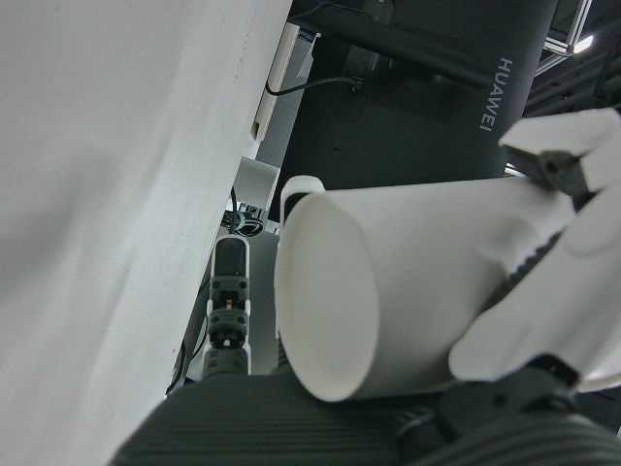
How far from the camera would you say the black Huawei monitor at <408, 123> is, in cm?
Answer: 65.0
